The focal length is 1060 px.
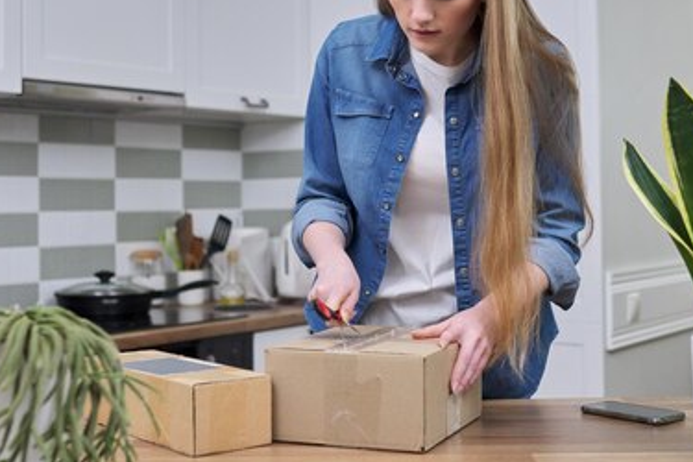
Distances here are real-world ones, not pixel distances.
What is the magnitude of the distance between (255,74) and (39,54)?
847 millimetres

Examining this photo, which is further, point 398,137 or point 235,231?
point 235,231

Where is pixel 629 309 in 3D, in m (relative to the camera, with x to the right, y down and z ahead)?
(0.85, 0.24, 3.15)

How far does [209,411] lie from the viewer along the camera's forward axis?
119cm

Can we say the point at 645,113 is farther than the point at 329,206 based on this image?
Yes

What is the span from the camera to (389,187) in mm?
1666

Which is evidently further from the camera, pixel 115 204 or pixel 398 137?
pixel 115 204

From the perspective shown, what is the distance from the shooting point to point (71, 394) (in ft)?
3.04

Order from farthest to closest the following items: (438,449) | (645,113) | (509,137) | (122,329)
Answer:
(645,113) → (122,329) → (509,137) → (438,449)

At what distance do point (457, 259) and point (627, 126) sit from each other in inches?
68.9

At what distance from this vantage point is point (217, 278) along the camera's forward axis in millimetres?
3576

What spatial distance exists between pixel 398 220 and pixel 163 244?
75.3 inches

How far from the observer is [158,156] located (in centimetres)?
353

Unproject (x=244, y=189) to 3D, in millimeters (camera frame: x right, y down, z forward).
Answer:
(-370, -152, 3858)

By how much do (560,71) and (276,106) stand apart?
2.08 metres

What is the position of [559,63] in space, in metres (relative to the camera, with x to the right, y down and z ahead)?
(0.31, -0.25, 1.54)

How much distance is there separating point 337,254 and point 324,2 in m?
2.27

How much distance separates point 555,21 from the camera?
121 inches

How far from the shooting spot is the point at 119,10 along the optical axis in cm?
301

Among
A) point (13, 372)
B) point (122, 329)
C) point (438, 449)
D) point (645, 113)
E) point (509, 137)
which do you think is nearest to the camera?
point (13, 372)

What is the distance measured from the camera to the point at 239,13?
340 cm

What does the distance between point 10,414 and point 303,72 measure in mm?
2829

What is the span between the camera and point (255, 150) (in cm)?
383
